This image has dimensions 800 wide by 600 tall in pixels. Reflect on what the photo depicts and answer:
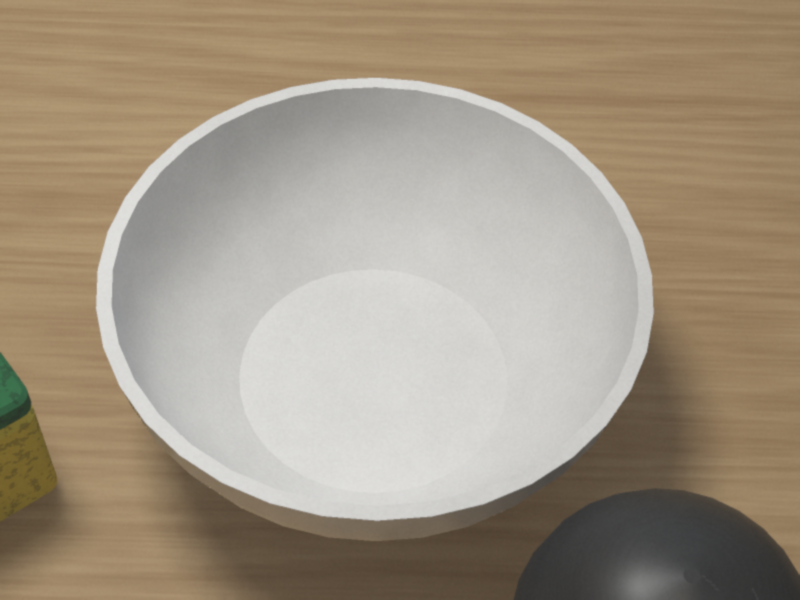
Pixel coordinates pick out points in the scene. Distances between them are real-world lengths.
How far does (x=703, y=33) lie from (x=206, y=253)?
0.17 meters

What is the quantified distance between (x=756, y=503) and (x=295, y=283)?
116mm

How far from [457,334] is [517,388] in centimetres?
2.1

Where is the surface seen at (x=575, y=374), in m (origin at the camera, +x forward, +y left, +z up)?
(0.294, -0.038, -0.016)

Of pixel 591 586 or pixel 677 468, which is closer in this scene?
pixel 591 586

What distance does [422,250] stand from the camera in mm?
325

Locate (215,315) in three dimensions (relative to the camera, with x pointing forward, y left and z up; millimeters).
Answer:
(309, 42, -4)

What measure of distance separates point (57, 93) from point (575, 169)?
0.15 metres

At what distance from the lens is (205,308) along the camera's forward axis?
1.008 feet

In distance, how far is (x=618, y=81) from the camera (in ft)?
1.23

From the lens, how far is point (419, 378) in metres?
0.31

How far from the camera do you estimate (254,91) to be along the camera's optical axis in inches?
14.46

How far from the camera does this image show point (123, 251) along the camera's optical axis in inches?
11.11

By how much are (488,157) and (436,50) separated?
0.246 feet

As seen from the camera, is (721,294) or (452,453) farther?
(721,294)

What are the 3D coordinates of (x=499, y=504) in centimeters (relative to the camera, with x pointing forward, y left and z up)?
(25.2, -1.8, -3.8)

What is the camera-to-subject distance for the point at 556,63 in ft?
1.24

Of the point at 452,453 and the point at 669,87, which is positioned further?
the point at 669,87

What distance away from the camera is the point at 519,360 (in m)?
0.31

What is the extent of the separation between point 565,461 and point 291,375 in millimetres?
79

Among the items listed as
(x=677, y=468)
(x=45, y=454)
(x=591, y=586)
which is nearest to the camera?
(x=591, y=586)

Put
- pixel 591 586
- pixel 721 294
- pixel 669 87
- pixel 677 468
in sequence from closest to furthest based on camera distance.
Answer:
pixel 591 586 → pixel 677 468 → pixel 721 294 → pixel 669 87

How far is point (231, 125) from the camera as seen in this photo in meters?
0.30
